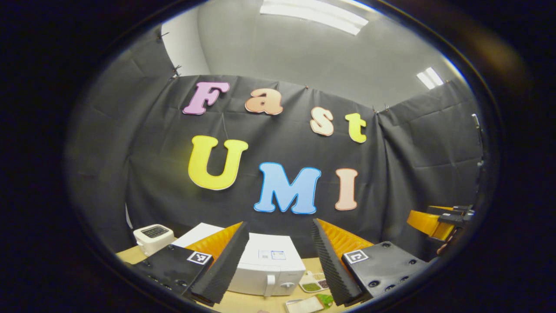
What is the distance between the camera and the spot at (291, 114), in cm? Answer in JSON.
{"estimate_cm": 89.5}
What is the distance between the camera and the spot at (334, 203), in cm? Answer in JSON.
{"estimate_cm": 77.5}
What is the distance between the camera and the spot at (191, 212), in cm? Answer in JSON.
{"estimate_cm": 61.3}
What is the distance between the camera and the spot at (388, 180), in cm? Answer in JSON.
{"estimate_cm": 78.3}
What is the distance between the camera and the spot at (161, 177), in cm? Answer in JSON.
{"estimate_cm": 60.4}
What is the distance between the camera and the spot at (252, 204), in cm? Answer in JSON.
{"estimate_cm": 70.6}
